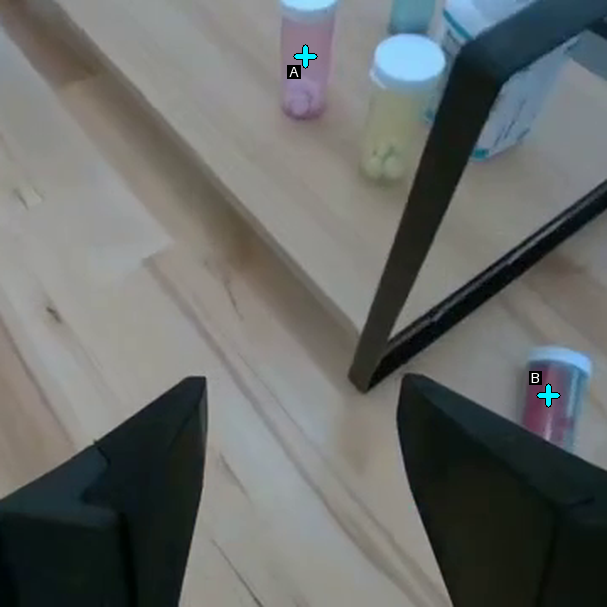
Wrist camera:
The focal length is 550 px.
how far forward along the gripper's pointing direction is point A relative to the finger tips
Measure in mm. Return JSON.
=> {"result_mm": 174}
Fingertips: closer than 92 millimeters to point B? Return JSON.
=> {"result": false}
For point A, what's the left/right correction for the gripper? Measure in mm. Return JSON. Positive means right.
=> {"right_mm": 13}
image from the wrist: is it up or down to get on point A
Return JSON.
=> {"result": "up"}
